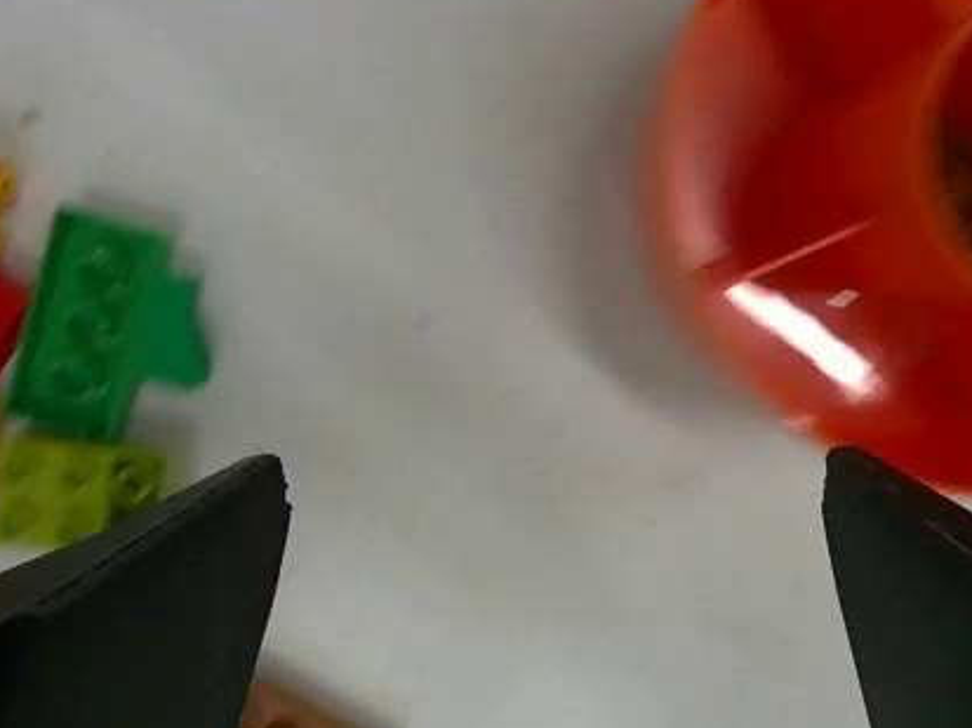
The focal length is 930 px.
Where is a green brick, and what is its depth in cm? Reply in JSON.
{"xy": [114, 321], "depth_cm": 26.6}
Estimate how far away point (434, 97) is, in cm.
27.9
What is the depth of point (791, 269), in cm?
21.4
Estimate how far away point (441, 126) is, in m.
0.280
